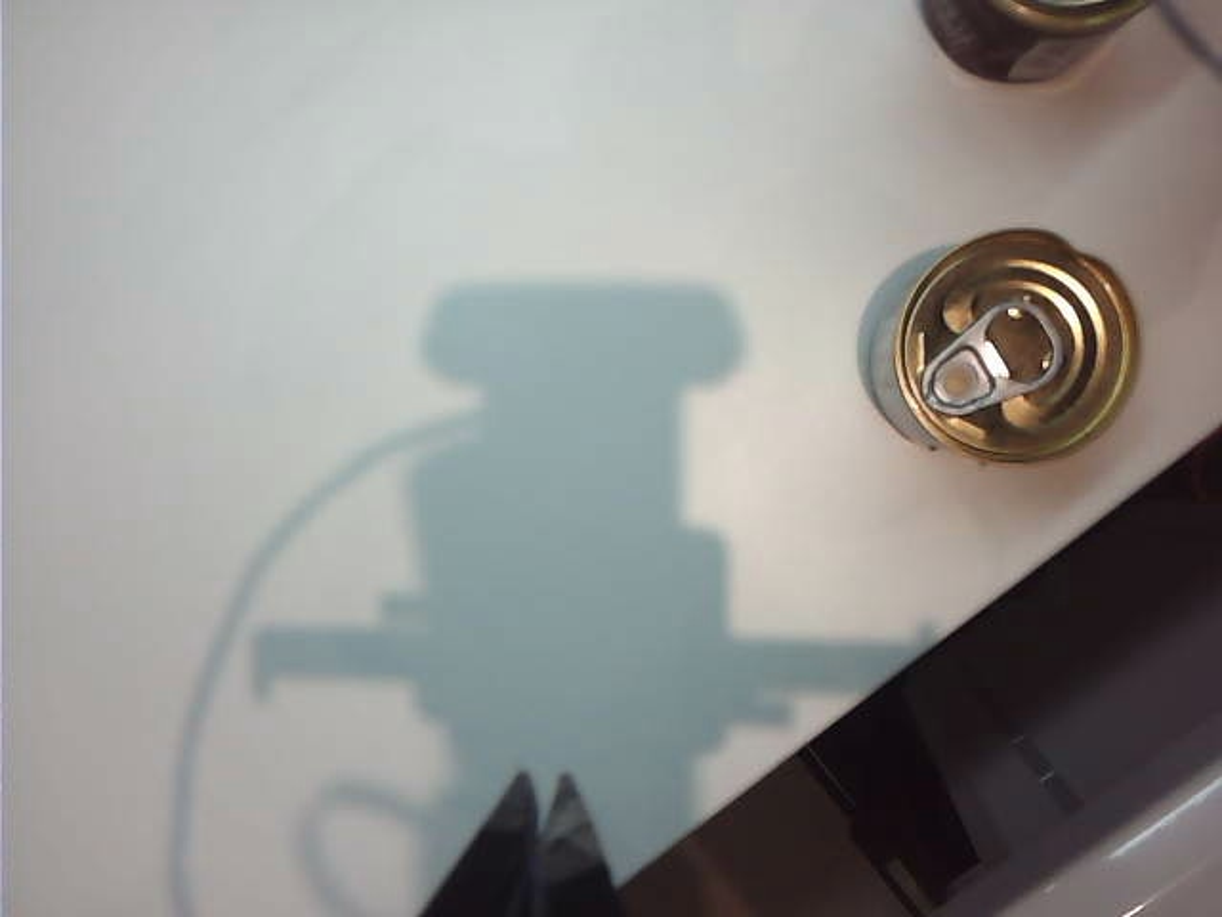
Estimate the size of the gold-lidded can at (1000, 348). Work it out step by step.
True span ≈ 5.3 cm
Edge pixels: (1000, 232), (1000, 461)
Span in pixels = 461 - 232 = 229 px
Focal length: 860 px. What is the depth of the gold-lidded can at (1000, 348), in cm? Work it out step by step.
Distance from the camera = focal length * true span / span in pixels = 860 * 5.3 / 229 = 19.9 cm
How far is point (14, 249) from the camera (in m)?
0.262
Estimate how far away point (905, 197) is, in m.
0.237
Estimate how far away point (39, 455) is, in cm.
26.4
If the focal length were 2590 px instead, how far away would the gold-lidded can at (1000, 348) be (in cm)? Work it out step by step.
Distance from the camera = focal length * true span / span in pixels = 2590 * 5.3 / 229 = 59.9 cm
